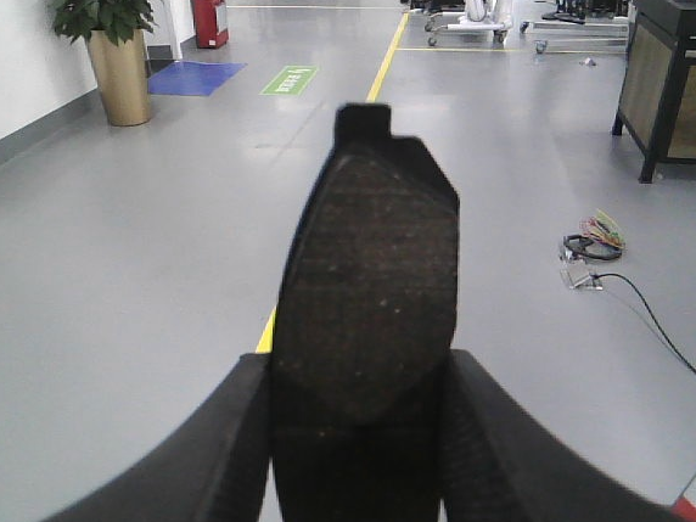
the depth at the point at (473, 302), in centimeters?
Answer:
Roughly 192.7 centimeters.
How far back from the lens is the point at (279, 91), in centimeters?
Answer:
Roughly 394.8 centimeters.
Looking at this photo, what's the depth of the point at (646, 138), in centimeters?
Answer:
Roughly 264.9 centimeters.
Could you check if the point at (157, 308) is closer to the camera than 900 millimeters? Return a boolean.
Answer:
False
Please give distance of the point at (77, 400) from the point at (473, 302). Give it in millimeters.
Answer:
Roughly 1179 millimeters.
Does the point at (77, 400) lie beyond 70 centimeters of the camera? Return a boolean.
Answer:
True
